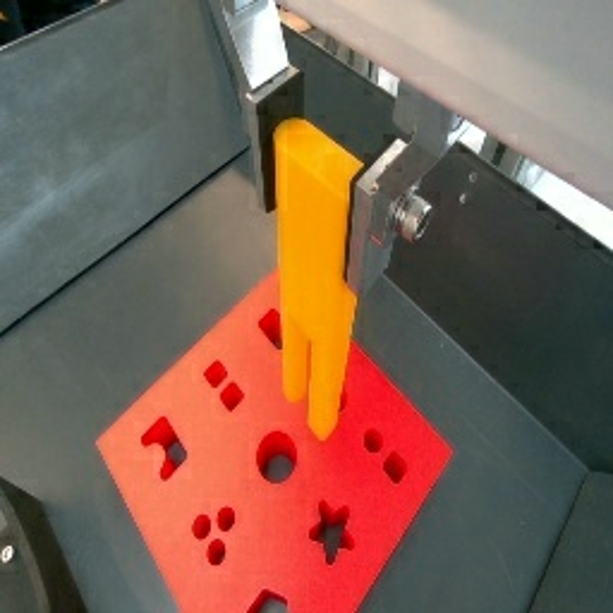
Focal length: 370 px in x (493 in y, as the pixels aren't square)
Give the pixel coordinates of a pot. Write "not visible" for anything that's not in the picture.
not visible
